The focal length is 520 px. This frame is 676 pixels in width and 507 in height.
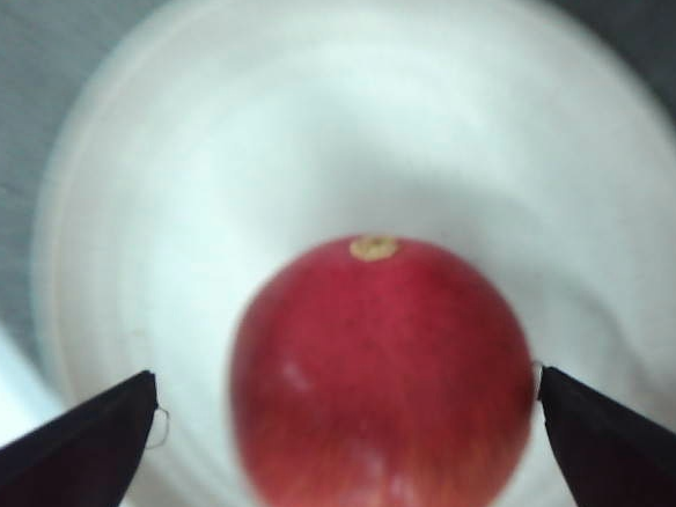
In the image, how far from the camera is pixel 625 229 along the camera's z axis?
0.15 m

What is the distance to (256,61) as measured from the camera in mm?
170

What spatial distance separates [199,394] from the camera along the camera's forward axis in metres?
0.19

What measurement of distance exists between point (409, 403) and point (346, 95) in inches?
3.96

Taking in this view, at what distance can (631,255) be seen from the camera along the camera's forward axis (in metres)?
0.15

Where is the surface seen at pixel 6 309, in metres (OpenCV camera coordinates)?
(-0.134, 0.023, 0.215)

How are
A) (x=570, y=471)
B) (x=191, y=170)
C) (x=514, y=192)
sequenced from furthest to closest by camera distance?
(x=191, y=170)
(x=514, y=192)
(x=570, y=471)

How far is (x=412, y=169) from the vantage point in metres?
0.17

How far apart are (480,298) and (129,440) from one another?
3.06 inches

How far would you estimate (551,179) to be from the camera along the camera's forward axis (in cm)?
15.5

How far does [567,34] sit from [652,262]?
70 millimetres

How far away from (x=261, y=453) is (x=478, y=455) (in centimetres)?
4.7

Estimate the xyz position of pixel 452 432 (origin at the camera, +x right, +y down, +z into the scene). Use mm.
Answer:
(23, 36, 105)

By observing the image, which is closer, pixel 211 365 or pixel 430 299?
pixel 430 299

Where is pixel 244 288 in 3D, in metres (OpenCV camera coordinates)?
(-0.033, 0.012, 0.184)

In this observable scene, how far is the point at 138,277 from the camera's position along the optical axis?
18.7 cm

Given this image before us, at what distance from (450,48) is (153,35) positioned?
98 millimetres

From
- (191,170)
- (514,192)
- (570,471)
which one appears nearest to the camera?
(570,471)

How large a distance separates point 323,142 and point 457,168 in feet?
0.14

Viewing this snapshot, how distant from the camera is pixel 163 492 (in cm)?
19.0

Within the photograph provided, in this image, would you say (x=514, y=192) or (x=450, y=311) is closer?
(x=450, y=311)

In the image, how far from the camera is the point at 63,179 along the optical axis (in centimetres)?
17.4

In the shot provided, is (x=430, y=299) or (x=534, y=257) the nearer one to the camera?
(x=430, y=299)
